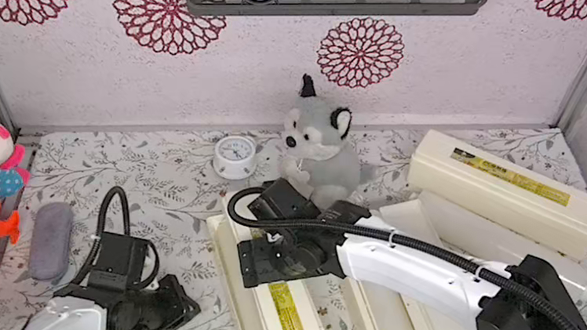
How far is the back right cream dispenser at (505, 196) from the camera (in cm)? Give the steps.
True size ~ 11.7 cm
Endpoints: (493, 227), (517, 166)
Size in the image = sqrt((517 - 493)**2 + (227 - 166)**2) = 66 px
Focal length ~ 580 px
Depth = focal length * true size / size in the image = 580 * 11.7 / 66 = 102.8 cm
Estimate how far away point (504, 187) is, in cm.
104.0
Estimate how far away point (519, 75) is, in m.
1.188
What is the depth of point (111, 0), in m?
1.053
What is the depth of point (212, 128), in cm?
125.9
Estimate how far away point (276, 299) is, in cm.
86.1
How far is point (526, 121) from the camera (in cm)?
127.8
